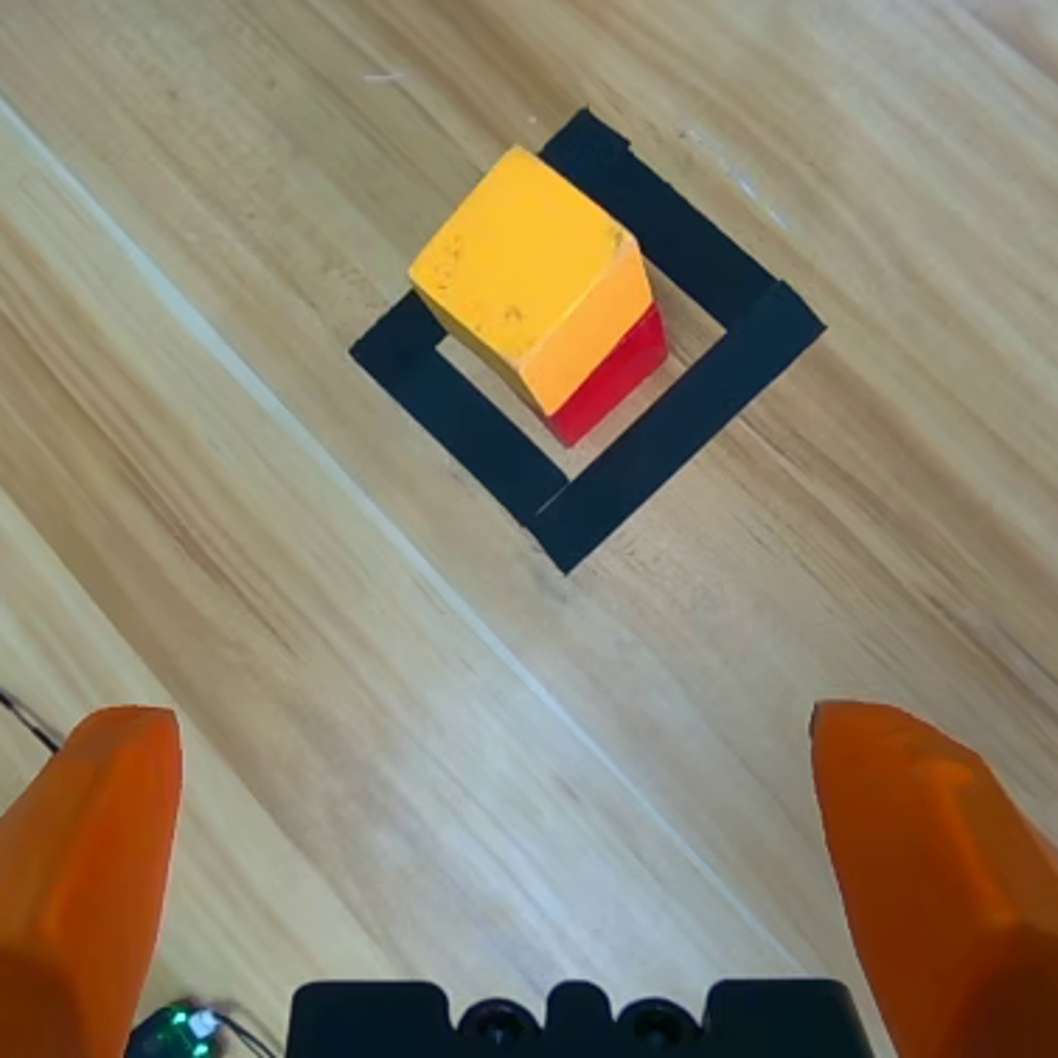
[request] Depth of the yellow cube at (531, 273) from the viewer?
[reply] Estimated at 25 centimetres.
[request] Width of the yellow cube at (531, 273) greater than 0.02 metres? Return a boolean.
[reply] True
